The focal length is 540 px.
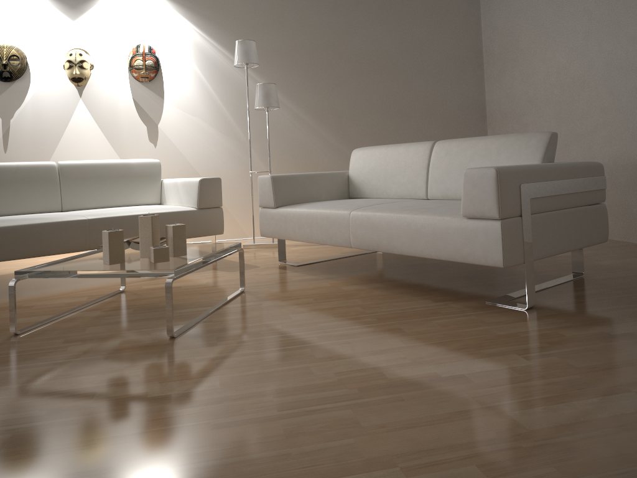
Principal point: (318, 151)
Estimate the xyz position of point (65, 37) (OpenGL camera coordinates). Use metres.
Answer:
(-2.15, 0.97, -4.62)

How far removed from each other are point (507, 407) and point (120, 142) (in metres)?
4.06

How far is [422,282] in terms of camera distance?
2.77 m

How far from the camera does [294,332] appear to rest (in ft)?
6.64

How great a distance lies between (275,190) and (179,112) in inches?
72.2

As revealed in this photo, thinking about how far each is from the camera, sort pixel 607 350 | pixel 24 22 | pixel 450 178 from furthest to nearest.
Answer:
pixel 24 22
pixel 450 178
pixel 607 350

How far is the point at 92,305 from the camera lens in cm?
261

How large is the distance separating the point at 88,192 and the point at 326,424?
2982 millimetres

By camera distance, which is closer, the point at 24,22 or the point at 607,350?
the point at 607,350

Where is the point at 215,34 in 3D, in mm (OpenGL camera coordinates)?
(-928, 1056, -4908)

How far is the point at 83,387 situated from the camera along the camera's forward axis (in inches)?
62.4

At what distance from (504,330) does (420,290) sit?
0.70 metres

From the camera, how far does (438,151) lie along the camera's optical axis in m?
3.17

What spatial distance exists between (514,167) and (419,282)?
0.88 m

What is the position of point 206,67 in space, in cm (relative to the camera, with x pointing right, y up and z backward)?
(-101, 75, -488)

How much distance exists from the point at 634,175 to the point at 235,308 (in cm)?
286

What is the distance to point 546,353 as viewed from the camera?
1689 millimetres

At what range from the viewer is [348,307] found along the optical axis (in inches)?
92.4

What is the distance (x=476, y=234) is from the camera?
2.19m

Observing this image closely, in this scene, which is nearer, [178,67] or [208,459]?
[208,459]

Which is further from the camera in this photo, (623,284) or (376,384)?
(623,284)

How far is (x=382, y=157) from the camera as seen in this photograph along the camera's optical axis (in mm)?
3517

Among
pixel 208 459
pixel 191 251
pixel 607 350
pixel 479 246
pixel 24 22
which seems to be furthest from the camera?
pixel 24 22
